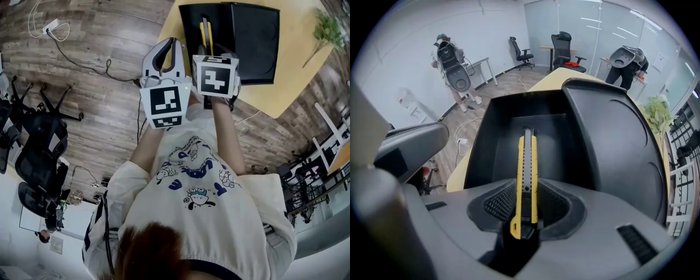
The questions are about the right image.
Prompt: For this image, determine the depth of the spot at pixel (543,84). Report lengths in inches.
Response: 8.8

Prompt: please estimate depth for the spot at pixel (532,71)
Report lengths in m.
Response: 2.115

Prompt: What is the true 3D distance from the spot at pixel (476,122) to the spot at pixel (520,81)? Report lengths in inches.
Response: 57.6

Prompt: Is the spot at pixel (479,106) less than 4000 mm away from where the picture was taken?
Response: Yes.

